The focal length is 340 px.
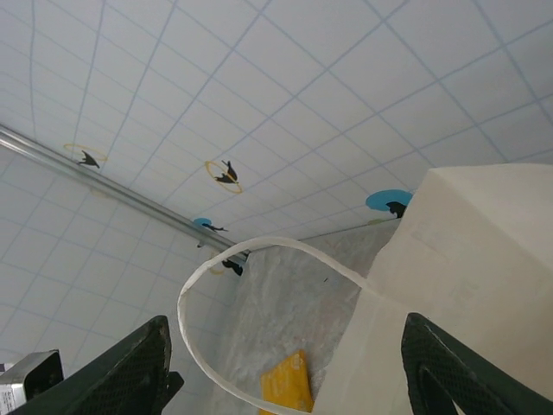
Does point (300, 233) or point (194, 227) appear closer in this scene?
point (300, 233)

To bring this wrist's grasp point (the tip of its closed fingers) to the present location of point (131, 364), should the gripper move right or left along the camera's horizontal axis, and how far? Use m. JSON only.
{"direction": "left", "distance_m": 0.033}

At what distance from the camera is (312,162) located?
0.535 meters

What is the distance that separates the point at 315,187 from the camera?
0.599 metres

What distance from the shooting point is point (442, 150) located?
16.79 inches

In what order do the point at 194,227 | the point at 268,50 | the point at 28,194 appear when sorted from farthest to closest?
the point at 194,227
the point at 28,194
the point at 268,50

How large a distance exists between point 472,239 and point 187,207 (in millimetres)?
749

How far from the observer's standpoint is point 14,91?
613mm

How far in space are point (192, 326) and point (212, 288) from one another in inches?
4.59

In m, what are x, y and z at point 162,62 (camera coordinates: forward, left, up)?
(0.442, 0.155, 0.191)

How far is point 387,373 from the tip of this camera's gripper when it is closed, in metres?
0.124

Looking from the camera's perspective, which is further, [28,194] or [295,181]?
[28,194]

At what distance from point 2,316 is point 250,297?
531 mm

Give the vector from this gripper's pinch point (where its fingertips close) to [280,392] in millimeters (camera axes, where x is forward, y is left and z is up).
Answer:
(486, 1, -285)

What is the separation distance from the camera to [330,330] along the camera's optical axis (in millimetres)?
570

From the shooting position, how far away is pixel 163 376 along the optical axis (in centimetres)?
8.9

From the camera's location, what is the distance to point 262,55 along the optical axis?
1.258 ft

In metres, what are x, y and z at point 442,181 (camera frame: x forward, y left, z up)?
(0.194, -0.094, 0.015)

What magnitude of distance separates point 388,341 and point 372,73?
280 millimetres

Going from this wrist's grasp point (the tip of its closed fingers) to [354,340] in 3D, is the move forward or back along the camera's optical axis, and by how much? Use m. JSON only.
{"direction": "forward", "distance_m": 0.091}

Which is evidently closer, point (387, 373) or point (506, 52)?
point (387, 373)

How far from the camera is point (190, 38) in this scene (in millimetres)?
393

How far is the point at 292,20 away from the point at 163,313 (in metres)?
0.788

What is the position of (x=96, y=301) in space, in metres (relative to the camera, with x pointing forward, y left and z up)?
(0.804, 0.440, -0.224)

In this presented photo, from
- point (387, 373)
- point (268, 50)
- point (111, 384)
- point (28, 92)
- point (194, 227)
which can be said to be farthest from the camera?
point (194, 227)

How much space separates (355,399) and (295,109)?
0.352 meters

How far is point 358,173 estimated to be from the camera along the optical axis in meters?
0.525
